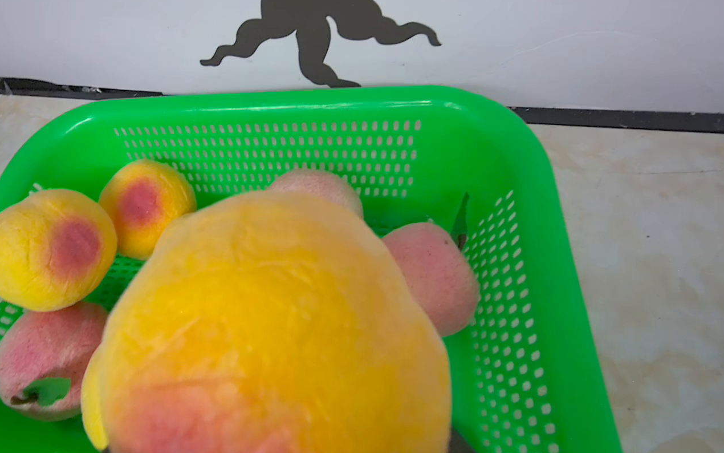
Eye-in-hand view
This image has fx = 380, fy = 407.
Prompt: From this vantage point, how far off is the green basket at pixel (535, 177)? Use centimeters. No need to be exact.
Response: 24 centimeters

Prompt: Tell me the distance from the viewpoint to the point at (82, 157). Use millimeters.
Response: 281 millimeters

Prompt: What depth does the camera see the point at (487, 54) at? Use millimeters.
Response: 381 millimeters

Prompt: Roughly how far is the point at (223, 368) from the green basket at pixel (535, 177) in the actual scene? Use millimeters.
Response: 220 millimeters

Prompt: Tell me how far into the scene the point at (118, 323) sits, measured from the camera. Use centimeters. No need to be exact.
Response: 7 centimeters

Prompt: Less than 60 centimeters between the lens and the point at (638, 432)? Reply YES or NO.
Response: YES

